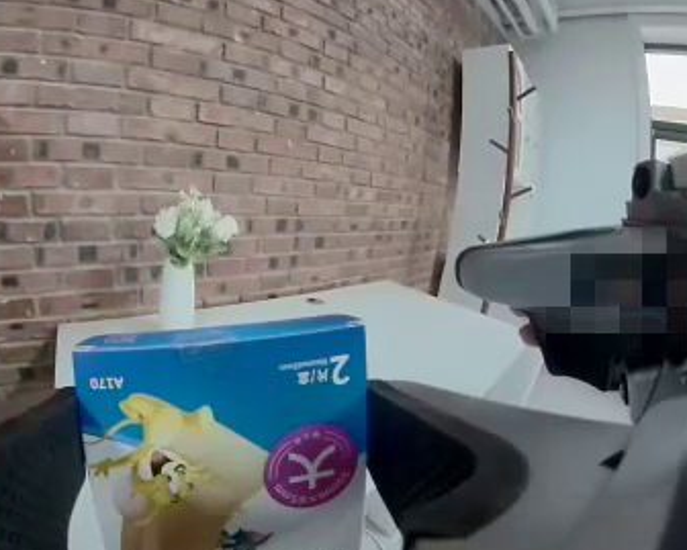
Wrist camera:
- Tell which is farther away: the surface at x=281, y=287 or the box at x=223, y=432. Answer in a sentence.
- Of the surface at x=281, y=287 and the box at x=223, y=432, the more remote from the camera is the surface at x=281, y=287.
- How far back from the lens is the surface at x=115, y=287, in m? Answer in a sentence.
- The z-distance from the camera to the surface at x=115, y=287 is 0.59 m.
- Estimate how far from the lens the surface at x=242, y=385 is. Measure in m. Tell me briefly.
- The surface at x=242, y=385 is at a depth of 0.08 m.
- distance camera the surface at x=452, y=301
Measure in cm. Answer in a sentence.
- Relative to the camera, the surface at x=452, y=301 sits at a depth of 176 cm.
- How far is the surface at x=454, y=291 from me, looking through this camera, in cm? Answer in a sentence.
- In camera coordinates, the surface at x=454, y=291 has a depth of 175 cm.
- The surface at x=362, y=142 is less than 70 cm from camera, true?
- no
